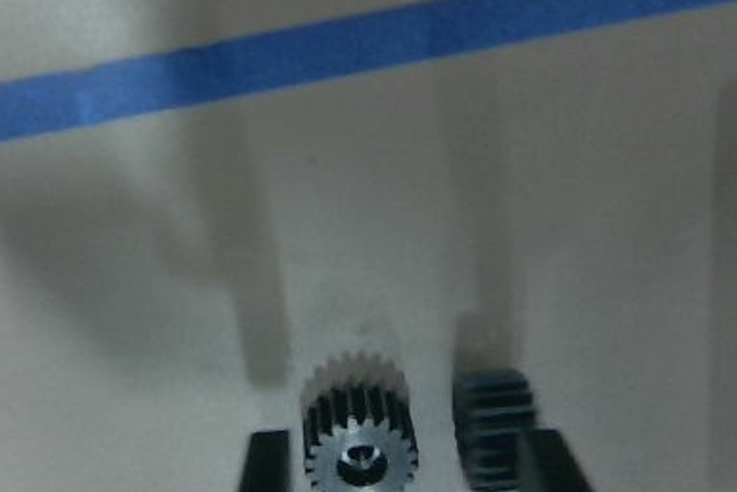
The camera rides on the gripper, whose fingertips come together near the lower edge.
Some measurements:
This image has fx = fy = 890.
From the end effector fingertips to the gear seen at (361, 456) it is 1.1 centimetres.
